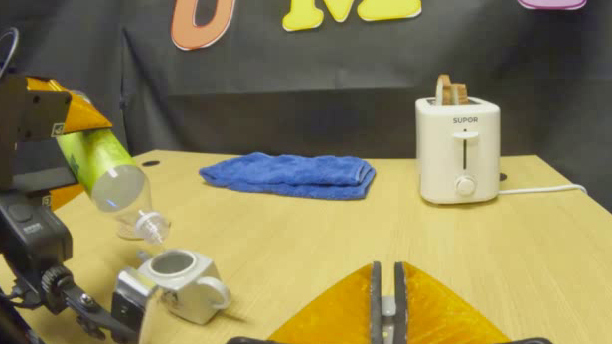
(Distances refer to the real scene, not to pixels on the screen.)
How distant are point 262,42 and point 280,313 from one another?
750mm

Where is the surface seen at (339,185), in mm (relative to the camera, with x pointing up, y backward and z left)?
(-28, -581, -60)

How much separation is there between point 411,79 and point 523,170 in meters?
0.329

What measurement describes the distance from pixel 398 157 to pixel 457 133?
31.3cm

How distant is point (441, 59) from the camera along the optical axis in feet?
1.919

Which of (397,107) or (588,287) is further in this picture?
(397,107)

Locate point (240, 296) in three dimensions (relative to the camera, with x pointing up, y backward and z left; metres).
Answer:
(-0.145, -0.301, 0.074)

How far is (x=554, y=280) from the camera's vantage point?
0.730 feet

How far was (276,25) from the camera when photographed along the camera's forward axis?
0.759 m

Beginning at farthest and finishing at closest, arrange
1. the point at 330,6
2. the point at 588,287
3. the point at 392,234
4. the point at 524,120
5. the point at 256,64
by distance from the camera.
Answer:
the point at 256,64
the point at 330,6
the point at 524,120
the point at 392,234
the point at 588,287

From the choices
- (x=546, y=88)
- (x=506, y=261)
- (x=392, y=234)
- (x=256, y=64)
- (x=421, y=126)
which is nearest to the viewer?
(x=506, y=261)

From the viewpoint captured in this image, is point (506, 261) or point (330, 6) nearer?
point (506, 261)

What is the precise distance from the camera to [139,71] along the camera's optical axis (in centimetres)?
105.4

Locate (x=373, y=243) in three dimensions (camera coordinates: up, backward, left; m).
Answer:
(-0.103, -0.388, -0.080)

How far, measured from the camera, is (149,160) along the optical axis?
0.912 meters

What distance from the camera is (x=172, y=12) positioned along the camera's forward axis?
936 mm

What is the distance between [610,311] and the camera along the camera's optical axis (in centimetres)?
15.0

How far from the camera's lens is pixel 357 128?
0.740 meters

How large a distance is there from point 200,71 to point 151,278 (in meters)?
0.836

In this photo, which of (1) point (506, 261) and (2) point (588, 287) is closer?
(2) point (588, 287)

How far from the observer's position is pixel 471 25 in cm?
52.2

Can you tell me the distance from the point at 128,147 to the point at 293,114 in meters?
0.782

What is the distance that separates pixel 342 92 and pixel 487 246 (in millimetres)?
525
